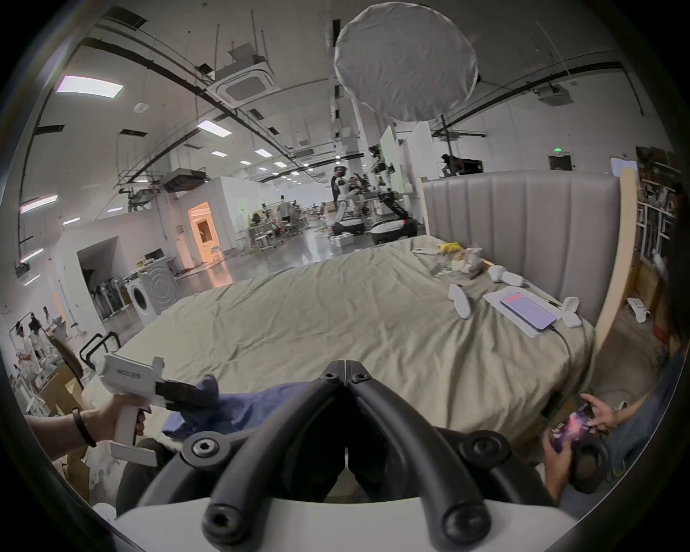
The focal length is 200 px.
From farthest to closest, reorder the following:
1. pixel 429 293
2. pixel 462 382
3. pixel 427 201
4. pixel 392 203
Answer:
pixel 392 203, pixel 427 201, pixel 429 293, pixel 462 382

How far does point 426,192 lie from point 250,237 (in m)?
6.81

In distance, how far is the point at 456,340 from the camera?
40.0 centimetres

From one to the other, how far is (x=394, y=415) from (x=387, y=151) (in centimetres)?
468.8

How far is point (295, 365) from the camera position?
1.476ft

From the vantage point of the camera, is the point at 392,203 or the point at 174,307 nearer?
the point at 174,307

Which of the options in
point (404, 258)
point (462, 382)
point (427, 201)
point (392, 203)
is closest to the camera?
point (462, 382)

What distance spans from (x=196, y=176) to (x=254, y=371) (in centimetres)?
804.8

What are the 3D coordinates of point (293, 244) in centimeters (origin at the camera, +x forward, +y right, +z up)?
(535.7, -139.7, 85.4)

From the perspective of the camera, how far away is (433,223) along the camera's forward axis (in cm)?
112.0

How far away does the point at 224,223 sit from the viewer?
6.48 meters

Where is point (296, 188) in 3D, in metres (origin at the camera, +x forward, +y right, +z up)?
(7.139, -1.850, 3.339)

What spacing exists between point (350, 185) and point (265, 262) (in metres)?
2.45

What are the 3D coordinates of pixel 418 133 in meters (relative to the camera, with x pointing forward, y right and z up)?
(2.501, 1.128, 2.196)

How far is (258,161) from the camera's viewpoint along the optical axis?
683.3 cm

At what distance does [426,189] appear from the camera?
1.09 m

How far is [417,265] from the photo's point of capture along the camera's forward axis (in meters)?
0.84

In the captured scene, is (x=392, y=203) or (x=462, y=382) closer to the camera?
(x=462, y=382)

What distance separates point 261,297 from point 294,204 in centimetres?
684.7

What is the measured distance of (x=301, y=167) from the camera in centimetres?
695.7

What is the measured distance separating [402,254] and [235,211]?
7.58 meters

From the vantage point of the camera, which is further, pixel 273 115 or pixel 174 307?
pixel 273 115

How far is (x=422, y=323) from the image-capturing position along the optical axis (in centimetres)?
49.2
